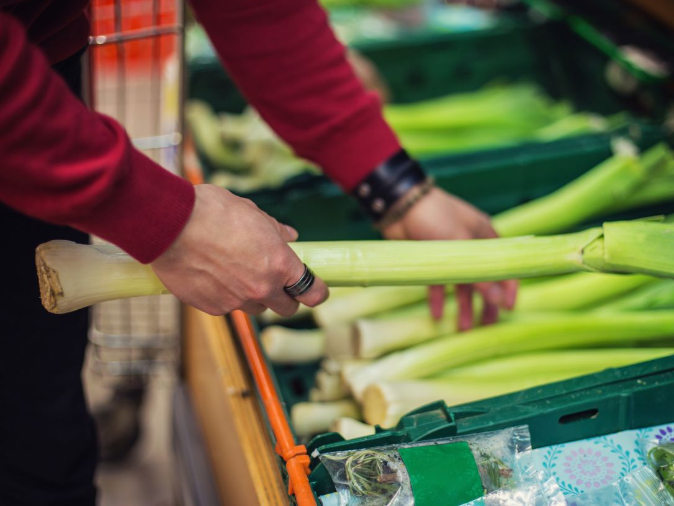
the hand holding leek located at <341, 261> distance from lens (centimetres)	70
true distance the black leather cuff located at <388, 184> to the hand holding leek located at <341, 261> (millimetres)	116
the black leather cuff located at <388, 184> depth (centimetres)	79
